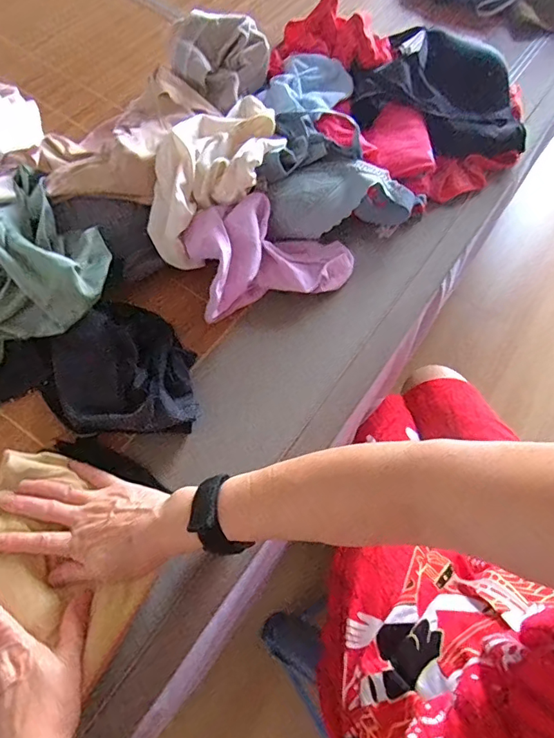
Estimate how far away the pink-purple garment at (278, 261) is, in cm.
57.2
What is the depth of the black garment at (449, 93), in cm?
70.2
